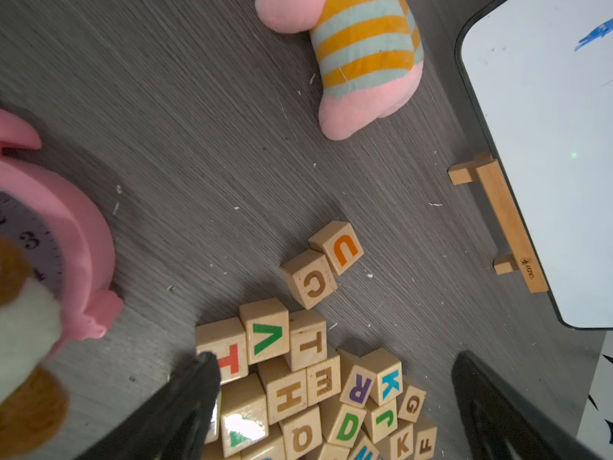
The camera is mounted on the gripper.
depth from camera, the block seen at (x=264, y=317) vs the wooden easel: closer
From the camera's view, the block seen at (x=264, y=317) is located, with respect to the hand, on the left.
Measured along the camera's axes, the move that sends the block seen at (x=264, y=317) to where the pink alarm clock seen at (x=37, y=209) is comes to 8.4 centimeters left, 6.5 centimeters up and 6.0 centimeters back.
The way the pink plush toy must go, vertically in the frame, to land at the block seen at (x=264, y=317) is down.
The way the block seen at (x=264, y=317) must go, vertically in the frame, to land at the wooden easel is up.
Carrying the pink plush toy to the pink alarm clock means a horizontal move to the left in the frame.
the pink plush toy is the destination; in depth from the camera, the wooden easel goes closer
